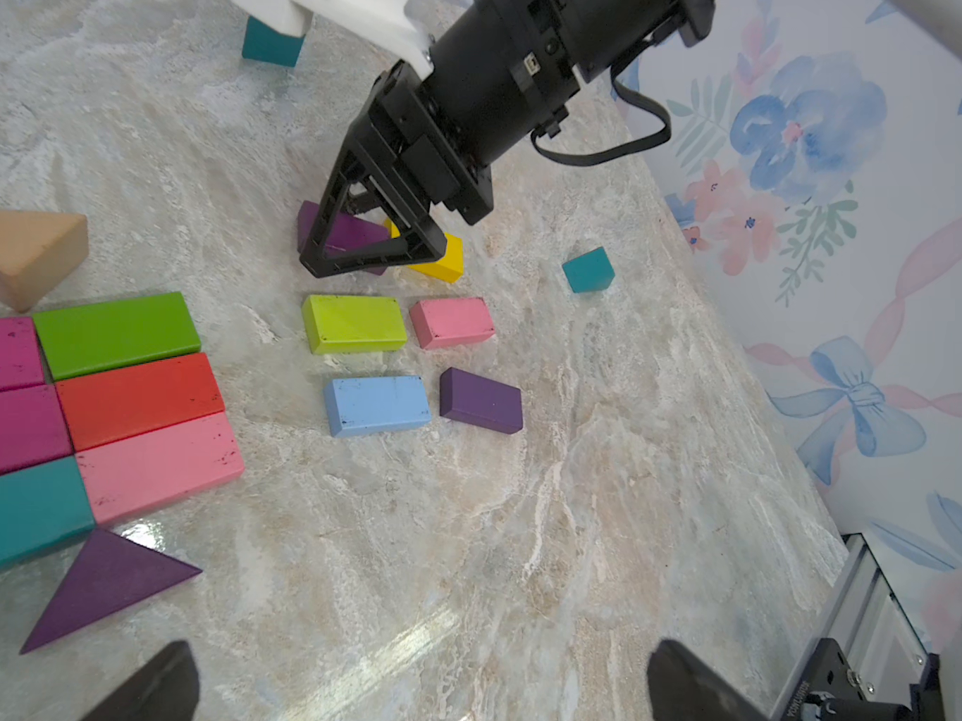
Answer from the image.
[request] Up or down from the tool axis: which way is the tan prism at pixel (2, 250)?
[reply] For pointing at the tan prism at pixel (2, 250), the required vertical shift in the tool frame is up.
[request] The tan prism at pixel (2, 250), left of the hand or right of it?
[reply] To center on the tan prism at pixel (2, 250), the arm must translate left.
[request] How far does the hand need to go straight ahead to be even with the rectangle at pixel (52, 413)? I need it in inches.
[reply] The gripper's remaining advance to be level with the rectangle at pixel (52, 413) is 4.1 in.
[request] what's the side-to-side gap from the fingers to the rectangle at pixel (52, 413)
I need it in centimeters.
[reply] The left/right displacement of the rectangle at pixel (52, 413) relative to the tool tip is 15.0 cm left.
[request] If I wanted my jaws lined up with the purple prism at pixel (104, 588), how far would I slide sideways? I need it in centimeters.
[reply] Lining my fingers up with the purple prism at pixel (104, 588) takes a sideways move of 11.4 cm left.
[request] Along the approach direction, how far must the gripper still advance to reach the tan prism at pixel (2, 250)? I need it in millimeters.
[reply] For the fingertips to be even with the tan prism at pixel (2, 250), the arm must advance 129 mm.
